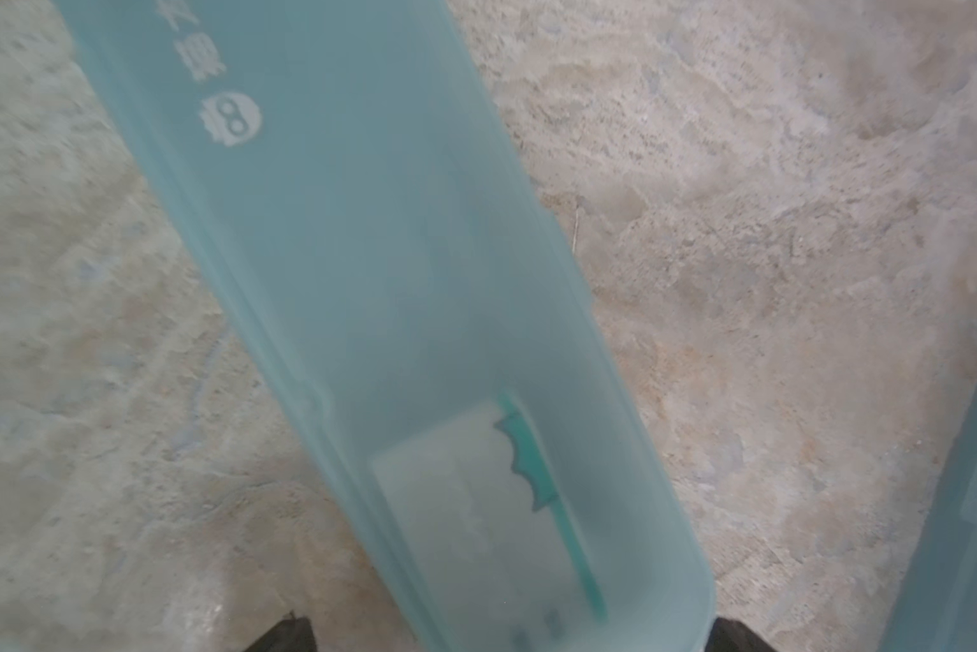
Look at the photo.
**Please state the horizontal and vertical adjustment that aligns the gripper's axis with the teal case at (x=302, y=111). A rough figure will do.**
left 0.05 metres, up 0.10 metres

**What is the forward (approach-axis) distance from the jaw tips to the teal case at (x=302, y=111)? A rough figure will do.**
about 0.06 metres

